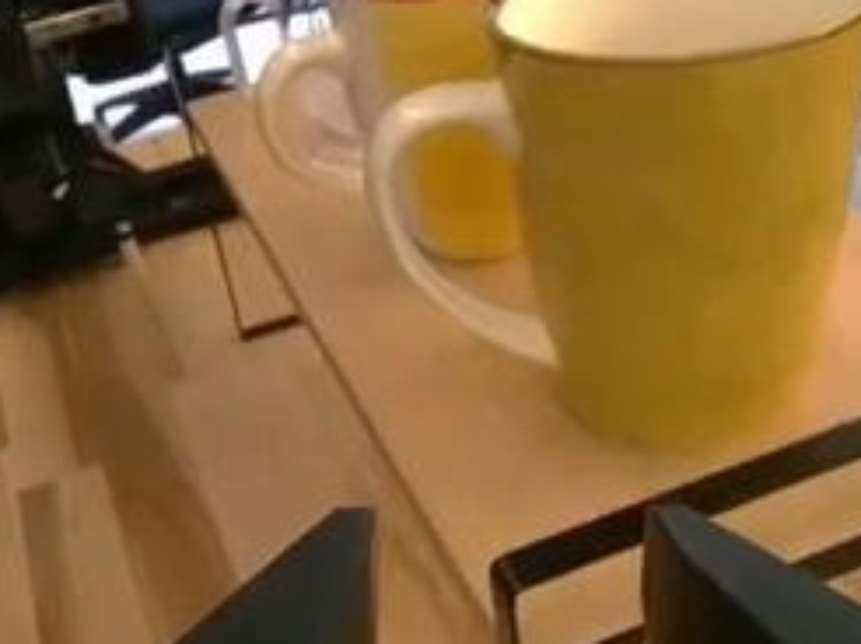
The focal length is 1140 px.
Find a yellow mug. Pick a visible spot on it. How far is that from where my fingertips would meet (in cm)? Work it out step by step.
Where the fingertips would meet: pixel (525, 552), depth: about 10.9 cm
Yellow mug: pixel (680, 169), depth: about 25.9 cm
Ahead = object depth - fingertip depth = 25.9 - 10.9 = 15.0 cm
Right of the fingertips: about 5.0 cm
Down from the fingertips: about -6.2 cm
Total distance = sqrt(ahead^2 + right^2 + down^2) = sqrt(15.0^2 + 5.0^2 + (-6.2)^2) = 17.0 cm
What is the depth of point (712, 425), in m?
0.307
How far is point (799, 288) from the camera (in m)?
0.287
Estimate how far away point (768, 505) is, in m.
0.293
